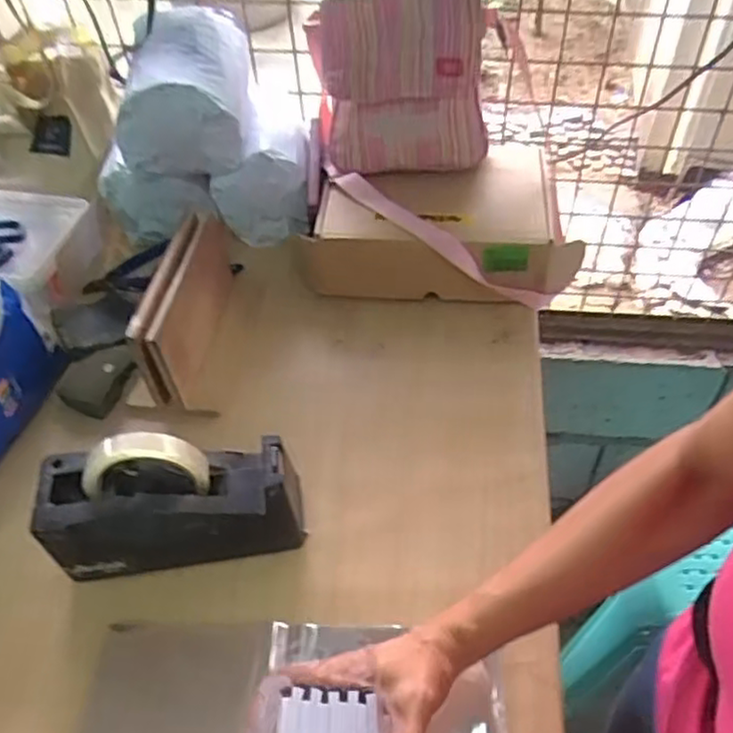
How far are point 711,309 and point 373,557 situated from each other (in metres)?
0.95

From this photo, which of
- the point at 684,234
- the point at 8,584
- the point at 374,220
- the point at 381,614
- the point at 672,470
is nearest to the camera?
the point at 672,470

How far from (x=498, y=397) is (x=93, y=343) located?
1.485ft

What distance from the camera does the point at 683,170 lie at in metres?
1.05

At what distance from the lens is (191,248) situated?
78.0 cm

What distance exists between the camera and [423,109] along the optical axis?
85.8cm

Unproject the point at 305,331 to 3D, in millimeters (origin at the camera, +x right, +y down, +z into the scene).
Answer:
(-70, -39, 807)

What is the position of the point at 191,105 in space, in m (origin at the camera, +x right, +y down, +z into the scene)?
(-0.188, -0.281, 0.784)

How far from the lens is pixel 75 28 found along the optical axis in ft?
3.10

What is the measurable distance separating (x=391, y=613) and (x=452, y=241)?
435 millimetres

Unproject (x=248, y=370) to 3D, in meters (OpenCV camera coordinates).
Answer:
(-0.127, 0.005, 0.761)

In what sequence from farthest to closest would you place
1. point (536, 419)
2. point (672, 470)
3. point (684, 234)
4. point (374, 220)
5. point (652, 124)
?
point (684, 234)
point (652, 124)
point (374, 220)
point (536, 419)
point (672, 470)

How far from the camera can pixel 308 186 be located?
0.89 m

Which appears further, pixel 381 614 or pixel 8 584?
pixel 8 584

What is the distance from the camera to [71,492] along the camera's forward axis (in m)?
0.60

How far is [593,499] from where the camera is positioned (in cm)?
45.2

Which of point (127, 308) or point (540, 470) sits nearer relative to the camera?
point (540, 470)

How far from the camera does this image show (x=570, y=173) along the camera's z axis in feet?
3.52

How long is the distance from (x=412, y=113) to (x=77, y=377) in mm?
492

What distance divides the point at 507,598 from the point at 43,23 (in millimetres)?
919

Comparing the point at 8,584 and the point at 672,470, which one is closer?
the point at 672,470

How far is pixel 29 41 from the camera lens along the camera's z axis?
94.4 centimetres

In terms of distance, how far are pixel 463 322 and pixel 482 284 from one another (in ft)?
0.17
